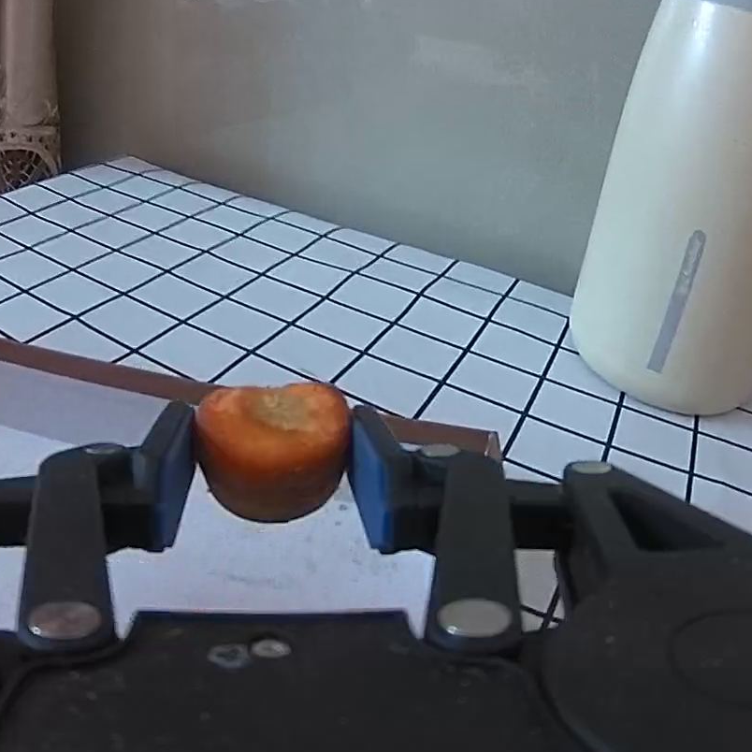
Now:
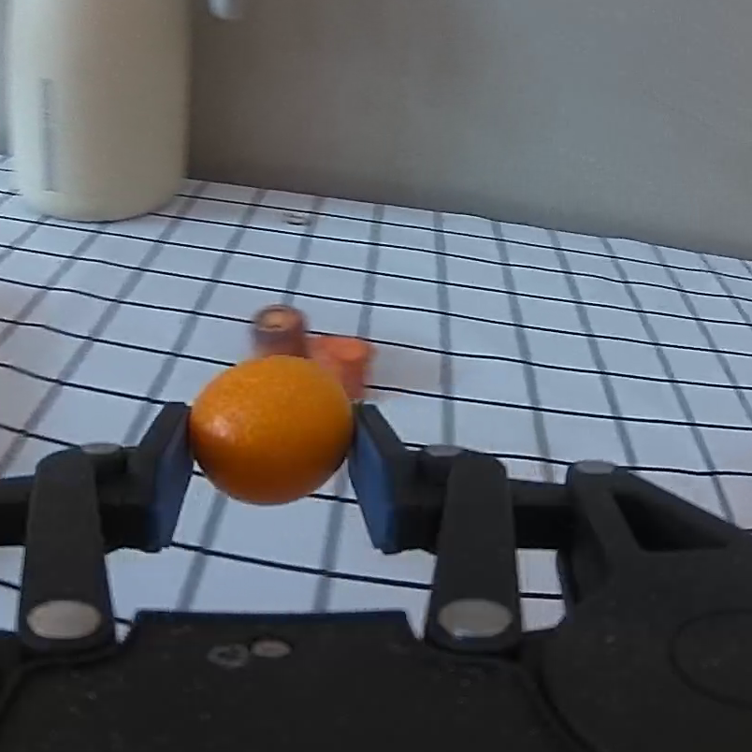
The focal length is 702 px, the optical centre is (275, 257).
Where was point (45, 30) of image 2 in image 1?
[706, 163]
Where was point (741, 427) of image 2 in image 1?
out of view
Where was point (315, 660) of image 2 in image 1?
on the gripper
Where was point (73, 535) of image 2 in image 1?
on the gripper
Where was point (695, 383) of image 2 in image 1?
out of view
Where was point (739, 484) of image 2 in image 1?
out of view
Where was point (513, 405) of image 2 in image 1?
out of view
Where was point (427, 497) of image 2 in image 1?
on the gripper
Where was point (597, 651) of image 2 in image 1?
on the gripper
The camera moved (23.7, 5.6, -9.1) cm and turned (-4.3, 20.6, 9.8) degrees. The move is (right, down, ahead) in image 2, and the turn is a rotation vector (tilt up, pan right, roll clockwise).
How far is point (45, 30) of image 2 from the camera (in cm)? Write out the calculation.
In image 1: (706, 163)
Lens distortion: too large to triangulate
Depth by eye ≈ 43.4 cm
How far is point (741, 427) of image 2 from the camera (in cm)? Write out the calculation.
In image 1: out of view, so can't triangulate
Depth by eye ≈ 32.4 cm
